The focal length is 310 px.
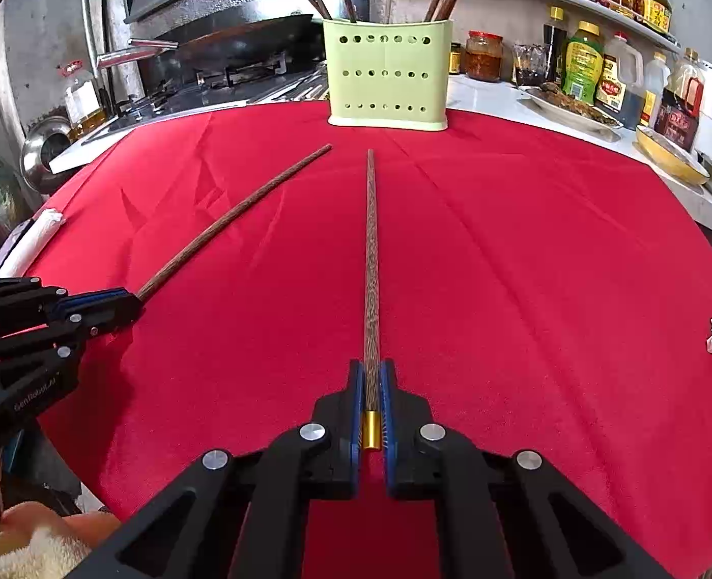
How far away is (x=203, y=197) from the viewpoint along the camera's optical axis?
249 millimetres

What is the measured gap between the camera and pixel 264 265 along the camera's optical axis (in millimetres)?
185

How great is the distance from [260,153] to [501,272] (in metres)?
0.263

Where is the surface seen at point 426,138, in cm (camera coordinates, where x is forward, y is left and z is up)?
(30.2, -7.4, 16.1)

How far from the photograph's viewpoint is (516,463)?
60 mm

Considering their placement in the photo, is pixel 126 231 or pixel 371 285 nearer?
pixel 371 285

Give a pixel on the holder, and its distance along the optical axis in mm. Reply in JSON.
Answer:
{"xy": [389, 75], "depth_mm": 281}

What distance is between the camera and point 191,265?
0.190 metres

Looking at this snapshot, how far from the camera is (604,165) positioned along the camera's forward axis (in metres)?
0.279

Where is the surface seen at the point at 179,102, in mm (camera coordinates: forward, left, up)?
(581, 438, 458)

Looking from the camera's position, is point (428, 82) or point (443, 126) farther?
point (443, 126)

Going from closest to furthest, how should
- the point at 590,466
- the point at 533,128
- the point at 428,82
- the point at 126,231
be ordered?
1. the point at 590,466
2. the point at 126,231
3. the point at 428,82
4. the point at 533,128

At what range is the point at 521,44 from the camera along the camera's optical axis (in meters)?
0.529

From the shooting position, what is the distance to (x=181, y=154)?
333 mm

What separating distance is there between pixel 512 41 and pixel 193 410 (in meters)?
0.926

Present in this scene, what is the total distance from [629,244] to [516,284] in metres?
0.138

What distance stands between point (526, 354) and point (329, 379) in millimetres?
96

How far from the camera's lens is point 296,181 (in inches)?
9.82
